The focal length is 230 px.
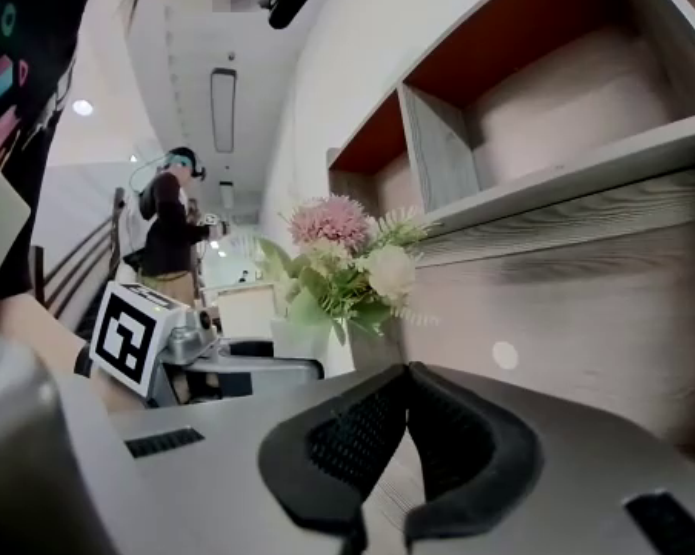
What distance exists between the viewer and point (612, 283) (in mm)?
160

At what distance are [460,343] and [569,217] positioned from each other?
11.68 inches

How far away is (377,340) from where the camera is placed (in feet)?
1.916

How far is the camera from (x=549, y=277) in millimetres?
235

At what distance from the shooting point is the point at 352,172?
0.583m

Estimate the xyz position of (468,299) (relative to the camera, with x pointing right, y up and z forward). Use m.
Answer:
(0.210, -0.043, 0.375)

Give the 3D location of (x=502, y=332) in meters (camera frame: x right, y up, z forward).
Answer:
(0.241, -0.097, 0.318)

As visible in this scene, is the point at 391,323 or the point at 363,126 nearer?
the point at 363,126

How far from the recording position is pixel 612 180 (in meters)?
0.114

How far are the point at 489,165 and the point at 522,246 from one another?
0.143m

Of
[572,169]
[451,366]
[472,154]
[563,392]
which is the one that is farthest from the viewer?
[451,366]

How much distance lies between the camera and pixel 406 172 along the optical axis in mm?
486

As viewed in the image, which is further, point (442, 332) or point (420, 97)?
point (442, 332)

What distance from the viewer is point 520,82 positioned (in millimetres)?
204

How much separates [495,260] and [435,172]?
0.167 m

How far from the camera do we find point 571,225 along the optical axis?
0.626 feet

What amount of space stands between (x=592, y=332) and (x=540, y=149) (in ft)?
0.845

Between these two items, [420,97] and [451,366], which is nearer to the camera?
[420,97]

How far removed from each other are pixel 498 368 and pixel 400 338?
0.927ft

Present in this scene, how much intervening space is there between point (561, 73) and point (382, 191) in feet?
1.559

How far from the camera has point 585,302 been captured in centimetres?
19.4

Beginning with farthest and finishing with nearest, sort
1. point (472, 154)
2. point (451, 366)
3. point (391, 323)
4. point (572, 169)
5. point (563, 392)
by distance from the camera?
point (391, 323) → point (451, 366) → point (472, 154) → point (563, 392) → point (572, 169)

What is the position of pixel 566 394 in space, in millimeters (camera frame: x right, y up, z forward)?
(291, -181, 223)
